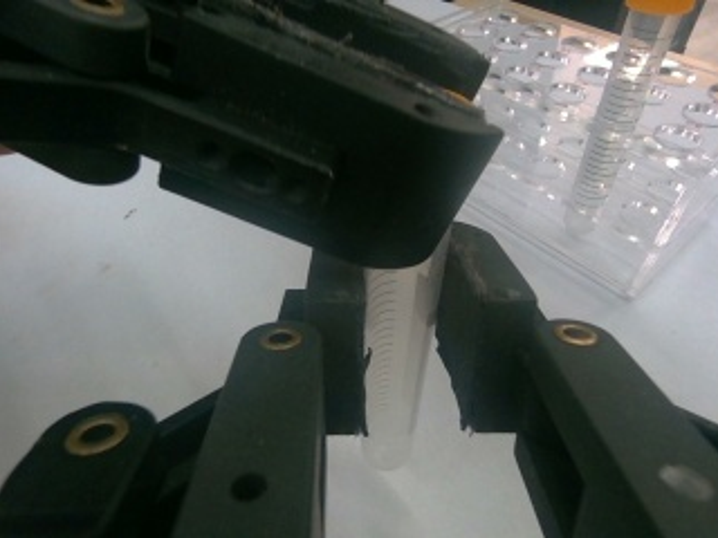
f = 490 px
1. Depth reading at the spot at (550,364)?
(1) 15.0 cm
(2) 6.8 cm
2
2. Give me the range from the camera to the spot at (566,507).
(1) 3.0 cm
(2) 6.5 cm
2
3. Find the distance between the spot at (467,462) and the camera.
(1) 17.1 cm
(2) 6.2 cm
(3) 10.3 cm
1
